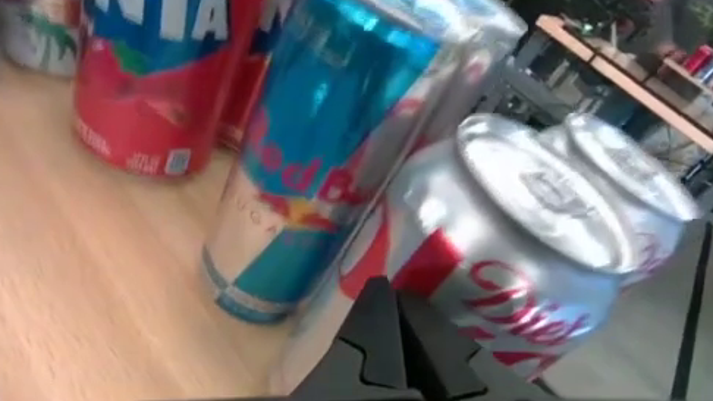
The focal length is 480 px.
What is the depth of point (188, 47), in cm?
17.5
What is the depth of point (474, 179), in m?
0.104
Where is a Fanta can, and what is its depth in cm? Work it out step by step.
Location: (154, 62)
Edges: (82, 53), (235, 71)
Apparent size = √((235 - 82)² + (71 - 53)²) = 154 px
True size ≈ 5.7 cm
Distance = focal length · true size / apparent size = 480 · 5.7 / 154 = 17.8 cm
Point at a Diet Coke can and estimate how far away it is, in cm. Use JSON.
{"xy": [527, 254], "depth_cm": 9.9}
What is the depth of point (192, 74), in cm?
18.4
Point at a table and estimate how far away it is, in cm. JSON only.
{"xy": [649, 91], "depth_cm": 209.9}
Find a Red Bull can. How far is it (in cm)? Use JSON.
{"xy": [322, 122], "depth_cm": 14.2}
